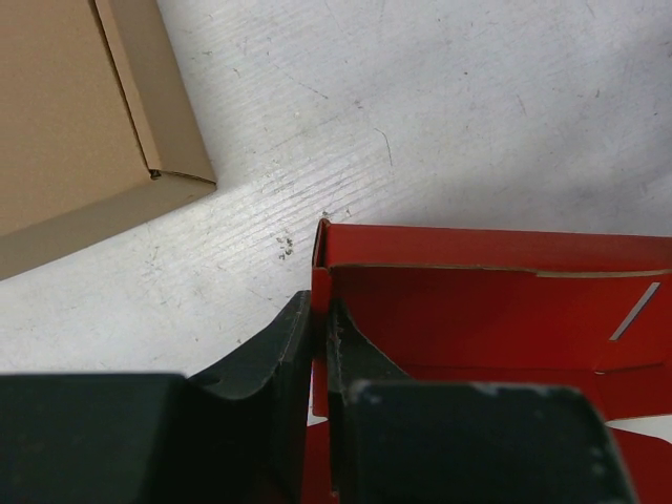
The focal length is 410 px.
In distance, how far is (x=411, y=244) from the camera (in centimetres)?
13.1

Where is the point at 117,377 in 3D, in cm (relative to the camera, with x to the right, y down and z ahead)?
(-1.8, 1.0, 3.4)

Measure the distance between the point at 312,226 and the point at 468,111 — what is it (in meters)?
0.096

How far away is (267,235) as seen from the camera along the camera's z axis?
215 millimetres

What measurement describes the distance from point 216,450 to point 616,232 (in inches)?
8.79

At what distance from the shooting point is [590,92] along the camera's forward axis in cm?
19.7

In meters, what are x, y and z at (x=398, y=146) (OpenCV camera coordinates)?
(0.032, -0.055, 0.206)

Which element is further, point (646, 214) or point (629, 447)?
point (646, 214)

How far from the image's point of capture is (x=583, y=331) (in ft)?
0.578

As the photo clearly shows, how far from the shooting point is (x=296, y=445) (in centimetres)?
8.4

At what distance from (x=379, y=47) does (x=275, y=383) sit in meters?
0.184

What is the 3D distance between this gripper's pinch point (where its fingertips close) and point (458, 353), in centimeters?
7.4

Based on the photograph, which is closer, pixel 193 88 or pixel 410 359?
pixel 410 359

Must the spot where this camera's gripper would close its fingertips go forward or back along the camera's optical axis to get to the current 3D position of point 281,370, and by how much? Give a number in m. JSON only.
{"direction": "back", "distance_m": 0.068}

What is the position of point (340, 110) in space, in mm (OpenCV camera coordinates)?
(3, -73, 207)

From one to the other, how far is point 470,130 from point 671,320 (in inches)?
4.73

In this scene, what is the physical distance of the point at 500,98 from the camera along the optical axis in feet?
0.658

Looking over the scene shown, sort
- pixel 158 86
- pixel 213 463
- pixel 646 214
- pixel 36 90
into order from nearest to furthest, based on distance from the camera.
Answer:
pixel 213 463 < pixel 36 90 < pixel 158 86 < pixel 646 214

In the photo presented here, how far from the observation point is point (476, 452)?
0.030m

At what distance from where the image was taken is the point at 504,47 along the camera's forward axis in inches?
7.82

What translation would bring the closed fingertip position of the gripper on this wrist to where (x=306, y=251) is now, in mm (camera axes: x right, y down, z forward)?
(-9, -20, 64)

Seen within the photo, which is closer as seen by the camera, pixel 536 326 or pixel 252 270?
pixel 536 326

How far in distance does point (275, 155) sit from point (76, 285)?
0.430 ft

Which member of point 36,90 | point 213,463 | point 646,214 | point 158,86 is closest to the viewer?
point 213,463

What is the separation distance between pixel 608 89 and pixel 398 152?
0.105m

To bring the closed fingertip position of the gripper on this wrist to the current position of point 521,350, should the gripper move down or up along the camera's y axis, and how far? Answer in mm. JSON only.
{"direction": "down", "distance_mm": 24}

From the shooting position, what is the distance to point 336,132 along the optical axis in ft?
0.682
